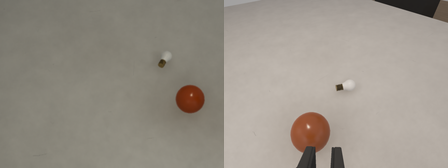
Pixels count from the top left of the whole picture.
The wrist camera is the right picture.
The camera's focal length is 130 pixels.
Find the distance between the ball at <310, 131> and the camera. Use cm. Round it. 16 centimeters.
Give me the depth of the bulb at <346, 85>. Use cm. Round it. 26 centimeters.
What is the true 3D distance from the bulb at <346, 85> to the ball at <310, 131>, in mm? 125 millimeters.
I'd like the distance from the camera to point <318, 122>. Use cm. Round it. 17 centimeters.
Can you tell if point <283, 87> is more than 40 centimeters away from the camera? No.
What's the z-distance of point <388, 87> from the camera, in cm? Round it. 27 centimeters.
